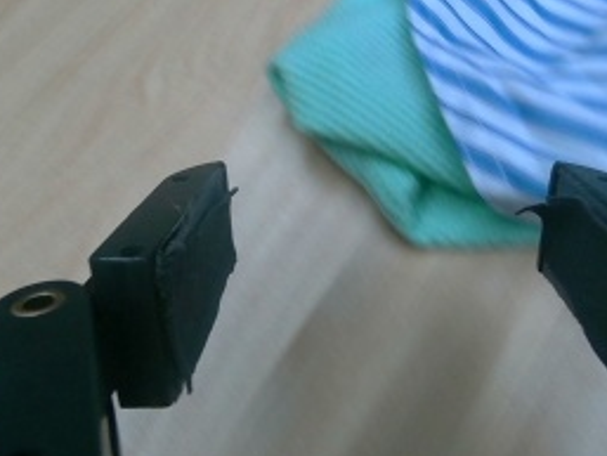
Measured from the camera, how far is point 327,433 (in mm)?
120

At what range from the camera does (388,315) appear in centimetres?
12.8

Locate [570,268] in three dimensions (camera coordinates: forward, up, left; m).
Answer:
(0.090, -0.007, -0.049)

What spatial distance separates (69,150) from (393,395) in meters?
0.120

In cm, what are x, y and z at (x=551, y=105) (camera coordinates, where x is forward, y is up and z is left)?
(11.8, 3.0, -6.0)

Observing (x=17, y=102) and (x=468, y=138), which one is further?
(x=17, y=102)

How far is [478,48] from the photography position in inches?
5.13

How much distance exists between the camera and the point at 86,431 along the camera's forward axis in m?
0.055

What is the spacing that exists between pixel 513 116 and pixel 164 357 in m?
0.095

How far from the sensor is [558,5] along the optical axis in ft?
0.449

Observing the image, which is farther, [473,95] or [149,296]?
[473,95]

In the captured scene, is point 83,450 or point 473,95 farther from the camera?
point 473,95

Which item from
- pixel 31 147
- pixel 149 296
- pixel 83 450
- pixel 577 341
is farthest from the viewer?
pixel 31 147

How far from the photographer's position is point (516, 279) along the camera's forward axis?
4.99 inches

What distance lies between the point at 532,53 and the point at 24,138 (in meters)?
0.154

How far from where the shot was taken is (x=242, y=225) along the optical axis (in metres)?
0.144

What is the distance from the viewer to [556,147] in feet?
0.372

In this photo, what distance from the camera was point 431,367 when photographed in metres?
0.122

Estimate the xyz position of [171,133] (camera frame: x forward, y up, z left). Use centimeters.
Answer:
(16.0, 2.9, 4.0)

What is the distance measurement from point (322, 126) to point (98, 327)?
0.083 meters

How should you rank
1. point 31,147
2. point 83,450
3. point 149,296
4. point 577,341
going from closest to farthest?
1. point 83,450
2. point 149,296
3. point 577,341
4. point 31,147

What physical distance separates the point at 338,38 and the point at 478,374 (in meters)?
0.095

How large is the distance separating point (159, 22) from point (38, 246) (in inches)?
3.37
